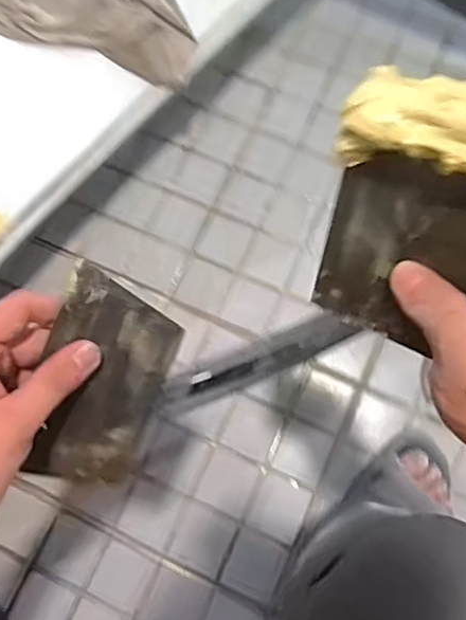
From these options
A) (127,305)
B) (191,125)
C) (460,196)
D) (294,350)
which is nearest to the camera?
(460,196)

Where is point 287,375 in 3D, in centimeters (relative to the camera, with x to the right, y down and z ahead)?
(8.2, 9.4, 89.9)

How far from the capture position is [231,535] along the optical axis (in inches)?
33.44

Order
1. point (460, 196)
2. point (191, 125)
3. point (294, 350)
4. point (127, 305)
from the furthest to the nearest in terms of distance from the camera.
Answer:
point (191, 125), point (294, 350), point (127, 305), point (460, 196)

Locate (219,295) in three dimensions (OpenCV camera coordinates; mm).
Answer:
(-19, -24, 930)

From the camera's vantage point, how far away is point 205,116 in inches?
38.45

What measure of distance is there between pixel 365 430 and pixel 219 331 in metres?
0.251

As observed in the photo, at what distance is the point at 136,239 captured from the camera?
0.965m

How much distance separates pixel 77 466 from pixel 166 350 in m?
0.090

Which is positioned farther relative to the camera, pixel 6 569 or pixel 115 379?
pixel 6 569

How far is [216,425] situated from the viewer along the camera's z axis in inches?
34.45

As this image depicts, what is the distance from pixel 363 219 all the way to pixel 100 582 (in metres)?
0.743

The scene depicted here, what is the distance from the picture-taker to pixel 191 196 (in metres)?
0.973

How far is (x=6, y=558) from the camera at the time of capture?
0.875 metres

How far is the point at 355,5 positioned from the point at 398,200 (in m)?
0.920

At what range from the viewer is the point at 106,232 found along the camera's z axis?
95.4 centimetres

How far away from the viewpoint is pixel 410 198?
257mm

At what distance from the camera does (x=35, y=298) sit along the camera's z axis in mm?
352

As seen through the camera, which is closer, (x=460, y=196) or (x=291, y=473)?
(x=460, y=196)

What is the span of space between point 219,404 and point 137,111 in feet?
1.396

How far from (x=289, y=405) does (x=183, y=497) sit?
0.630 feet

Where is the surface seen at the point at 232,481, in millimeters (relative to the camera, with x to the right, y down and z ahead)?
(1, 235, 862)

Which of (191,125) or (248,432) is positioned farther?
(191,125)
